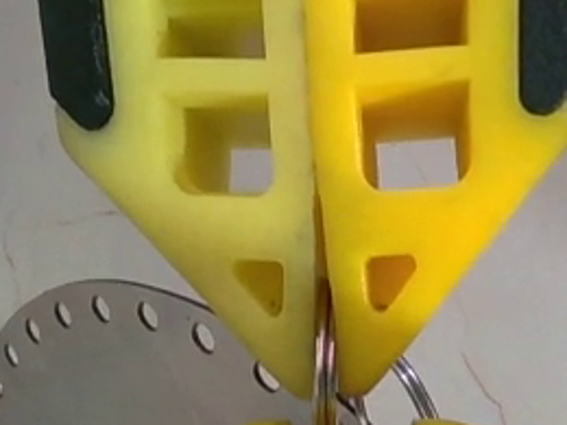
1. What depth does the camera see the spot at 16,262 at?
280mm
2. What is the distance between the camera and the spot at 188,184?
85mm
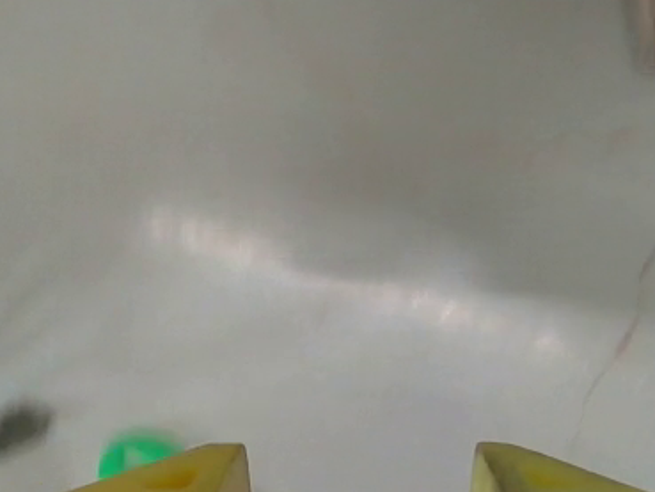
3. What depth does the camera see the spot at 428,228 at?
116mm
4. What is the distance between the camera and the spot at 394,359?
127mm
